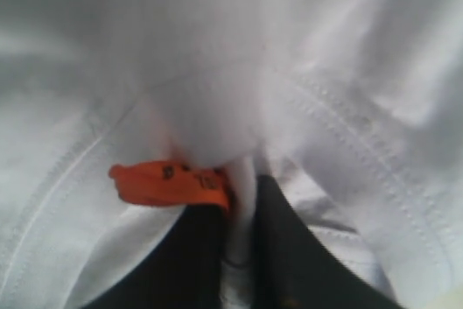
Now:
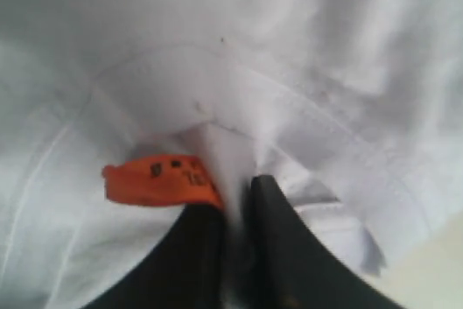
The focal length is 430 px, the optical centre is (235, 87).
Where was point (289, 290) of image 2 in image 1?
on the gripper
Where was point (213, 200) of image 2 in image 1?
on the gripper
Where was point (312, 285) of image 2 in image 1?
on the gripper
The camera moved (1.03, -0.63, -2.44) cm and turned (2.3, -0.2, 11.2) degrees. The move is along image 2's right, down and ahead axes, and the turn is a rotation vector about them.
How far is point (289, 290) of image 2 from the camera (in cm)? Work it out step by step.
Match in image 1: it moves with the camera, so can't triangulate
Depth by eye ≈ 6.6 cm
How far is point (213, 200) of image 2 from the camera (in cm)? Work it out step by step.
Match in image 1: it moves with the camera, so can't triangulate
Depth by eye ≈ 9.8 cm
